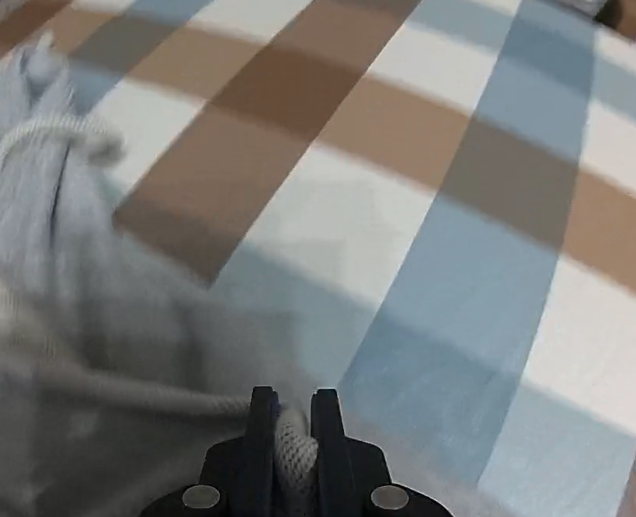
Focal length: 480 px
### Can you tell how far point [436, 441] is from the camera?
15.7 centimetres

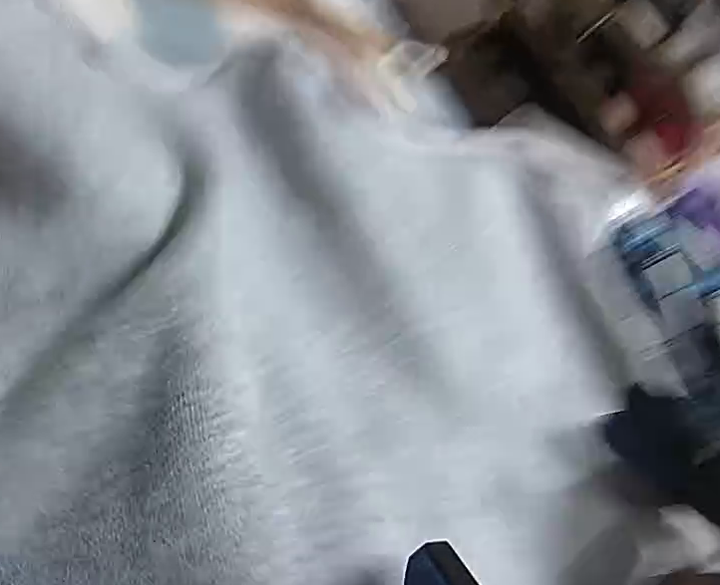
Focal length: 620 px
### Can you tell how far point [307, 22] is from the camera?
46.5 centimetres

